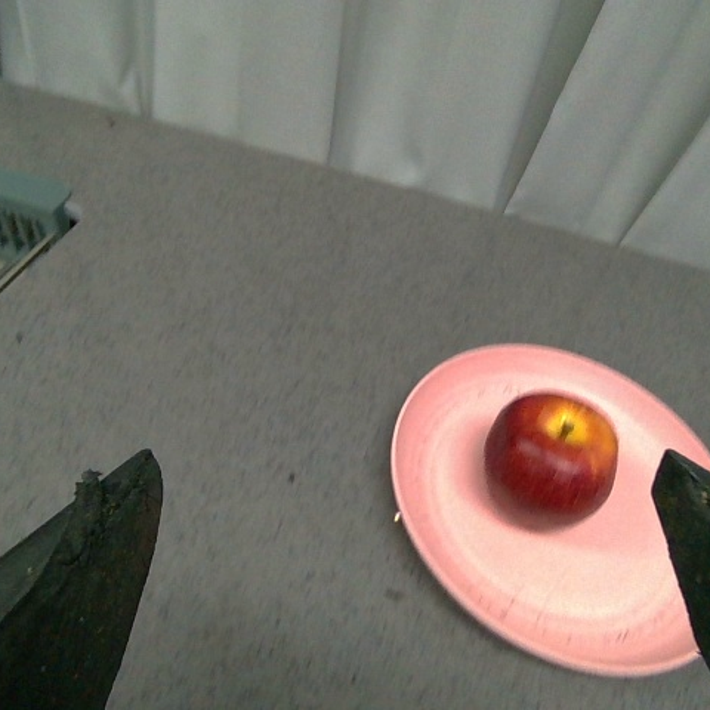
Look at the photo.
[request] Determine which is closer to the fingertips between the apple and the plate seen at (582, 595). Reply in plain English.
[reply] Go with the apple.
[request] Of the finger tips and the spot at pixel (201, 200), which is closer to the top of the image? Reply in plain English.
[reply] The spot at pixel (201, 200) is nearer the top of the image than the finger tips.
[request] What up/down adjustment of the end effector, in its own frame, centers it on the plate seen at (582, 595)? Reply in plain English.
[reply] Move the gripper 22.4 cm down.
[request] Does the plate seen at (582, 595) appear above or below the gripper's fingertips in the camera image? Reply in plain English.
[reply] The plate seen at (582, 595) appears below the gripper's fingertips in the camera image.
